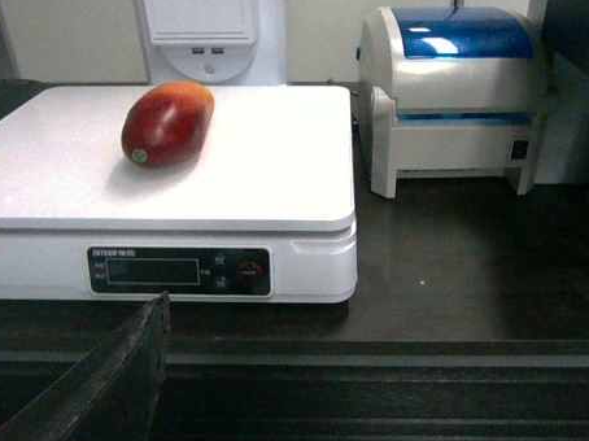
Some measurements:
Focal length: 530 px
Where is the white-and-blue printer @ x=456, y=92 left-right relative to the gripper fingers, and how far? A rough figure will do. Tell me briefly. About 4 inches to the right, I think.
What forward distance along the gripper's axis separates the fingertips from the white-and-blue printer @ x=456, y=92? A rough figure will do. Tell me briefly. That'd be 16 inches.
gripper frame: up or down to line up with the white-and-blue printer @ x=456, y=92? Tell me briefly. Go down.
